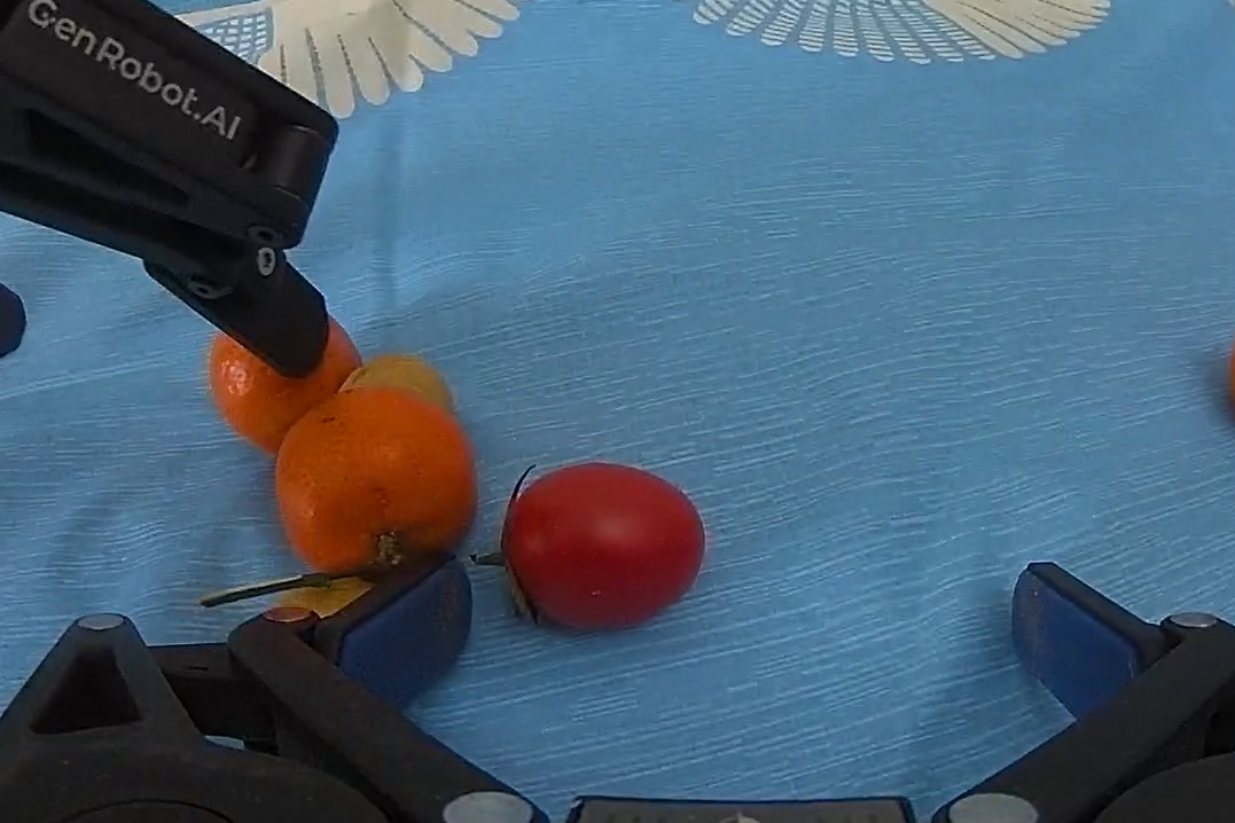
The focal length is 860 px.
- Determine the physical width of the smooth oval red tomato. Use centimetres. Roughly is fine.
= 3
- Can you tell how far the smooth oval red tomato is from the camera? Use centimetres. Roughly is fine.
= 13
